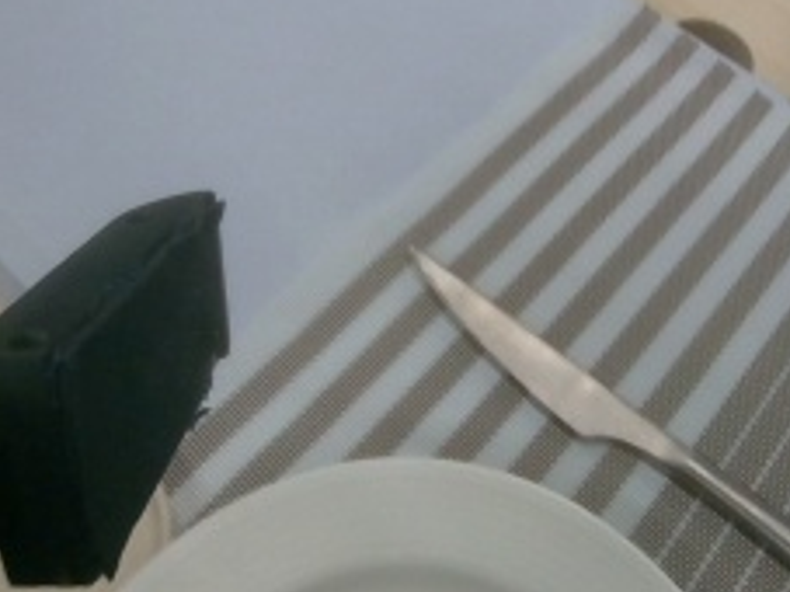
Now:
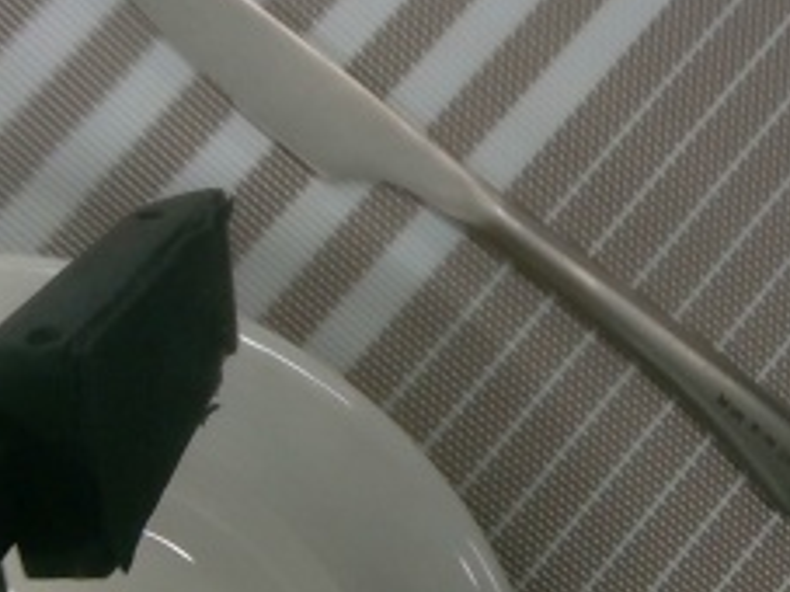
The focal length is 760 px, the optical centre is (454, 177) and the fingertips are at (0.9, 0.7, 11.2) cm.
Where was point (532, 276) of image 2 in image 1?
[715, 507]
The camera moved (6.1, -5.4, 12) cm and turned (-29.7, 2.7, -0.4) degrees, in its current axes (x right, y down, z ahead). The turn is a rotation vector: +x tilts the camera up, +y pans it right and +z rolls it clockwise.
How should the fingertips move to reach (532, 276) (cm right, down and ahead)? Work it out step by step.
In image 1: (715, 507)
Lens distortion: small
Corrected for the turn = (715, 507) rotated by (29.7, -2.7, 0.4) degrees = (656, 94)
Shift in y = 94 - 276 = -182 px
Pixels from centre = 94 - 177 = -83 px
Depth = (focal length × move down - pixels from centre × move ahead) / shift = (760 × (-5.4) - (-83) × 12) / (-182) = (-4104 - (-996)) / (-182) = -3108 / (-182) = 17.1 cm
Right of the camera = (x - centre x) × depth / focal length = (532 - 454) × 17.1 / 760 = 1.8 cm
Down from the camera = (y - centre y) × depth / focal length = (276 - 177) × 17.1 / 760 = 2.2 cm
Offset = (right, down, depth) - fingertips = (1.8, 2.2, 17.1) - (0.9, 0.7, 11.2) = (0.9, 1.5, 5.9) cm
Between the fingers? no
